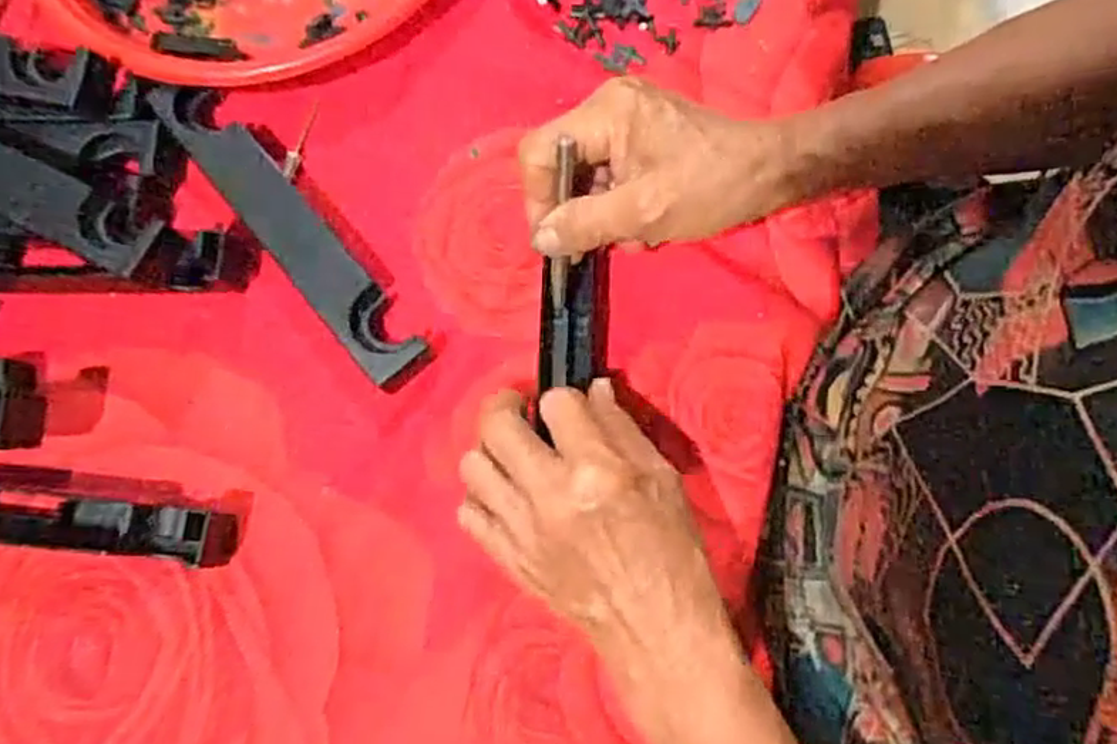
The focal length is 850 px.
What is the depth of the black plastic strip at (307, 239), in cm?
41.4
